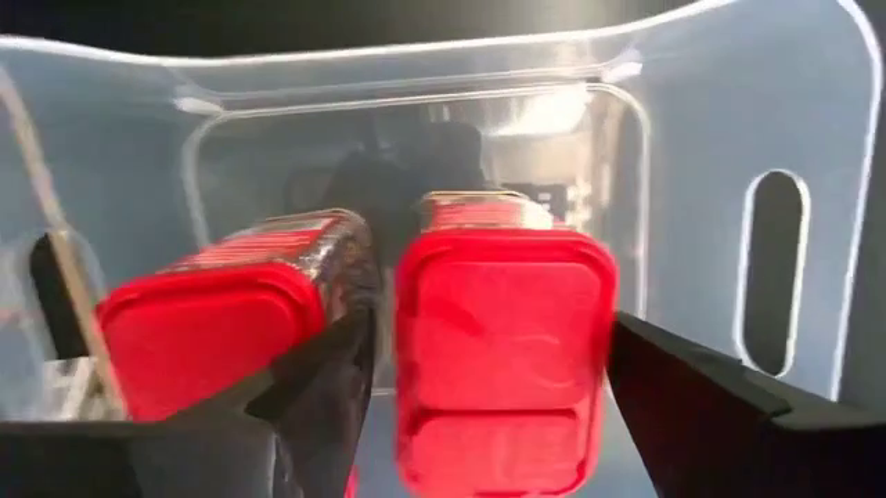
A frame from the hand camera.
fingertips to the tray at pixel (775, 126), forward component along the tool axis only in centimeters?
8.7 cm

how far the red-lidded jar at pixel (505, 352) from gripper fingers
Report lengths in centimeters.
1.5 cm

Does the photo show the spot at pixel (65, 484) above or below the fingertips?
below

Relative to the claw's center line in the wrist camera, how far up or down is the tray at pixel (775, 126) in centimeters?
4.0 cm up

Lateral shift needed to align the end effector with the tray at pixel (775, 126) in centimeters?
11.8 cm right

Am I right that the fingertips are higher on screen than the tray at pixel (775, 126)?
no

